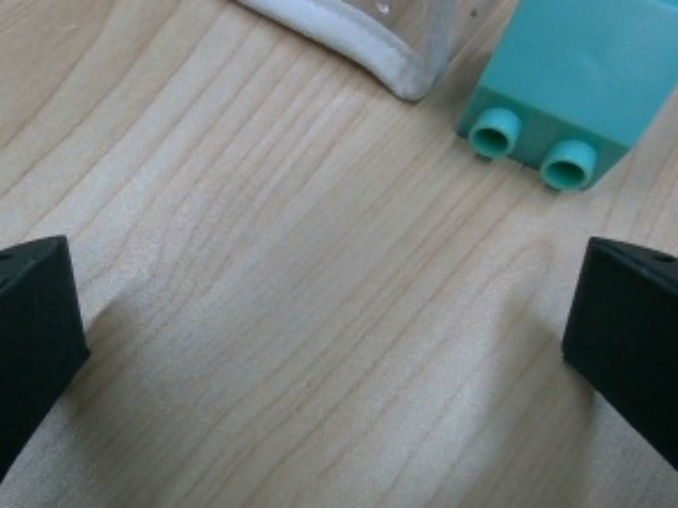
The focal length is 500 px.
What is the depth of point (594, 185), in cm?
10.7
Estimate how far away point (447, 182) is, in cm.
10.9
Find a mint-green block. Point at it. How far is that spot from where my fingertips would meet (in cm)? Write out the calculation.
Where the fingertips would meet: at (314, 254), depth ≈ 10.8 cm
Mint-green block: at (594, 56), depth ≈ 9.1 cm
Ahead = object depth - fingertip depth = 9.1 - 10.8 = -1.7 cm
Right of the fingertips ≈ 5.1 cm
Down from the fingertips ≈ -3.6 cm
Total distance = √(ahead² + right² + down²) = √((-1.7)² + 5.1² + (-3.6)²) = 6.5 cm
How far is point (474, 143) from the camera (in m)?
0.106
